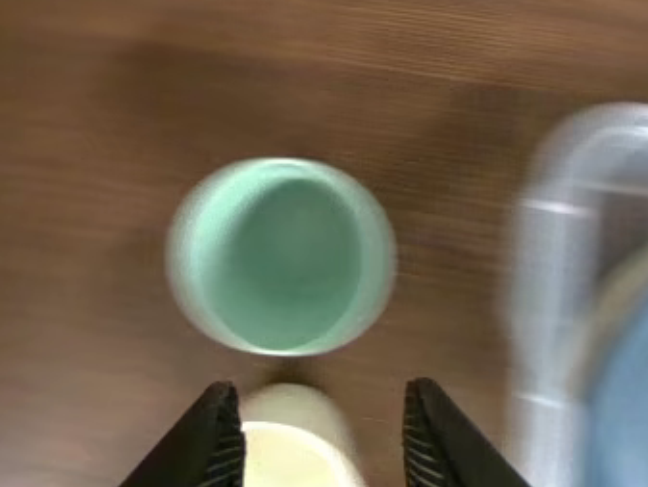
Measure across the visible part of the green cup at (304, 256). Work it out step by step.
Physical size ≈ 11.8 cm
Edges: (168, 256), (393, 256)
Size in the image = 393 − 168 = 225 px
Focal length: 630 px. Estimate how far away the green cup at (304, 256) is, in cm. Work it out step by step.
Distance from the camera = focal length × physical size / size in the image = 630 × 11.8 / 225 = 33.0 cm
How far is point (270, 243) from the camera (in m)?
0.317
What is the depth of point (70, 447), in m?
0.333
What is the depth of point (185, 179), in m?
0.329
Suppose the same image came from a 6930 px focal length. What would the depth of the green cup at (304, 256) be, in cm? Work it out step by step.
Distance from the camera = focal length × physical size / size in the image = 6930 × 11.8 / 225 = 363.4 cm
